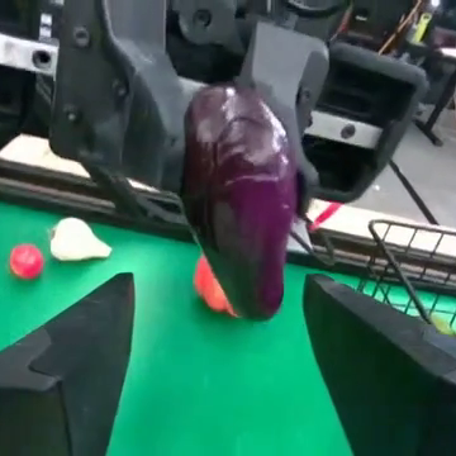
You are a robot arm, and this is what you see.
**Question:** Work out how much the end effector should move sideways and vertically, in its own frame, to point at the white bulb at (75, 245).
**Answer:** 12.8 centimeters left / 11.1 centimeters down

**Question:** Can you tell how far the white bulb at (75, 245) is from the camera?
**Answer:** about 42.0 centimeters

